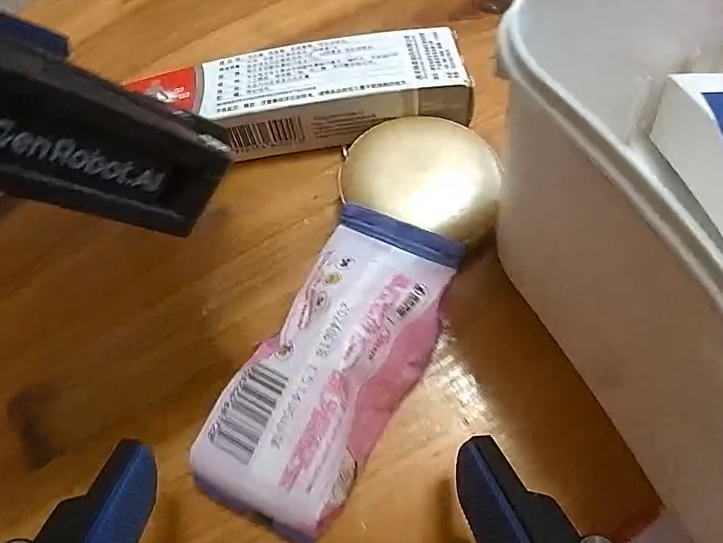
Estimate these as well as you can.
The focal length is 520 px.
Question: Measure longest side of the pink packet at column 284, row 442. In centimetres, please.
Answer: 9.1 centimetres

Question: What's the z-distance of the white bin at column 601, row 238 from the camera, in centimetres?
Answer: 9.7 centimetres

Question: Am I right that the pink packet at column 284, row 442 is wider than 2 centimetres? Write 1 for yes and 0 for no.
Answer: 1

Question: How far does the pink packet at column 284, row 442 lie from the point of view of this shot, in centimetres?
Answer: 13.0 centimetres

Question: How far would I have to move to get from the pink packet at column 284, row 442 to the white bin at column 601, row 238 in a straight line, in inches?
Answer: 3.6 inches

